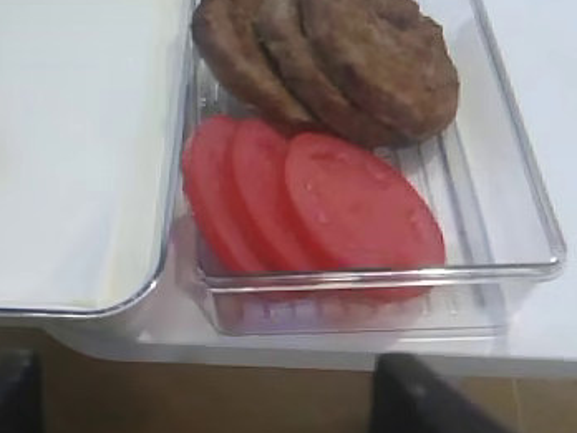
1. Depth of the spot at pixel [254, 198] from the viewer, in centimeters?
Approximately 30 cm.
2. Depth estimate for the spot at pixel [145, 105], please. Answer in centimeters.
Depth: 40 cm.
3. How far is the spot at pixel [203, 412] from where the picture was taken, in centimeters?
That's 116 cm.
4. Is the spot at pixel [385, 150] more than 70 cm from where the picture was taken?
Nope
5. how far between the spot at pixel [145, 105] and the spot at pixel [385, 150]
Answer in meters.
Roughly 0.12 m in a straight line.
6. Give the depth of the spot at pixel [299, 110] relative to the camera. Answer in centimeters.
35 cm.
